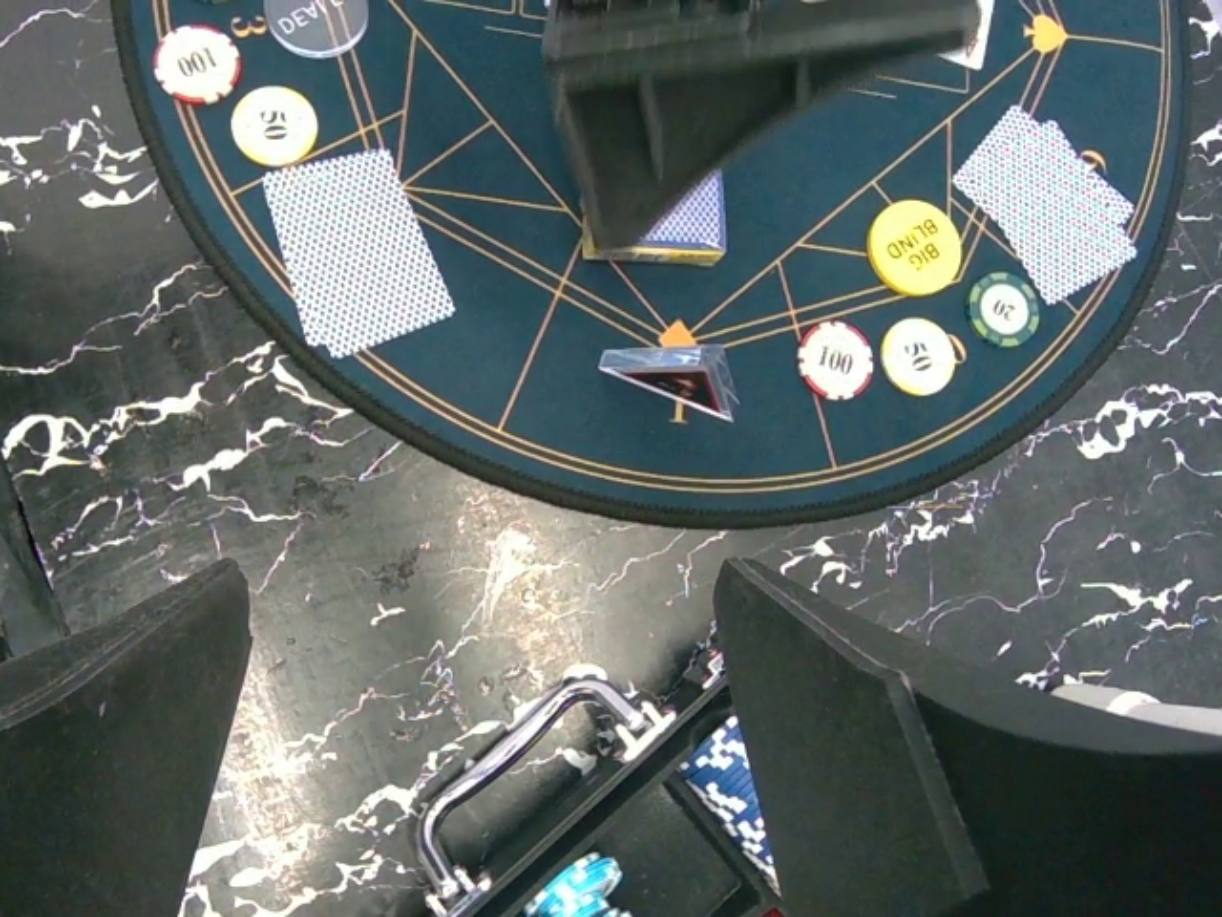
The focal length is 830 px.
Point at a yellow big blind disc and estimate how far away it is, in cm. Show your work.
Location: (913, 243)
Edges: (915, 201), (915, 295)
Apparent size = 295 − 201 = 94 px
Actual size ≈ 5.0 cm
Depth = focal length × actual size ÷ apparent size = 830 × 5.0 ÷ 94 = 44.1 cm
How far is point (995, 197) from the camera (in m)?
0.440
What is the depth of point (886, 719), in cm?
8.4
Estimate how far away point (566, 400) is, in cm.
39.7
